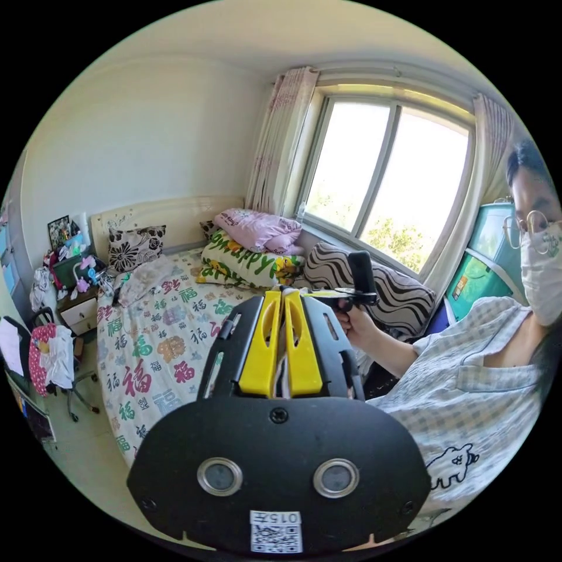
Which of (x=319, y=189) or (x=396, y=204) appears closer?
(x=396, y=204)

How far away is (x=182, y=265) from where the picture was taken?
174.6 centimetres

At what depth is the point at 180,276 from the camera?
158.8cm

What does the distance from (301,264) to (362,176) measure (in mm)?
1152

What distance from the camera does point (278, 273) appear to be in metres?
1.492

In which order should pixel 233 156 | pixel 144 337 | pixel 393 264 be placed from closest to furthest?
pixel 144 337, pixel 393 264, pixel 233 156

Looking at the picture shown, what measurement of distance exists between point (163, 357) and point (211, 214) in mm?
1948

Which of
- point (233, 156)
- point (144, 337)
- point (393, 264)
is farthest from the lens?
point (233, 156)

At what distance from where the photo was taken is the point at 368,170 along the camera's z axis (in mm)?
1290

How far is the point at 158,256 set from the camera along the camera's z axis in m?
1.624

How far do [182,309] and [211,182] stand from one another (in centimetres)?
175.4

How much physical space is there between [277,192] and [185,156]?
1308 mm

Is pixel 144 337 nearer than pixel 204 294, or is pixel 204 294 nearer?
pixel 144 337

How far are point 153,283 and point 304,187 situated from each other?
206.0 cm

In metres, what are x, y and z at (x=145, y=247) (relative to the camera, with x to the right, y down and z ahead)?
(-1.587, -0.441, 1.448)

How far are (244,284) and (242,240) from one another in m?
0.436

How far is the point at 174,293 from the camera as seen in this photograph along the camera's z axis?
4.504ft

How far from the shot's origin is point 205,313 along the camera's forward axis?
1268 millimetres

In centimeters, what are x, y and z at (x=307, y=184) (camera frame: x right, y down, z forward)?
(28.6, -127.5, 181.8)

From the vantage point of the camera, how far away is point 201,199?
6.210 feet

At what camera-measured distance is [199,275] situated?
1.606 m

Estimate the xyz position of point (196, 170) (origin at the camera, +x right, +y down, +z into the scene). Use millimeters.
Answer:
(-1144, -1517, 1653)
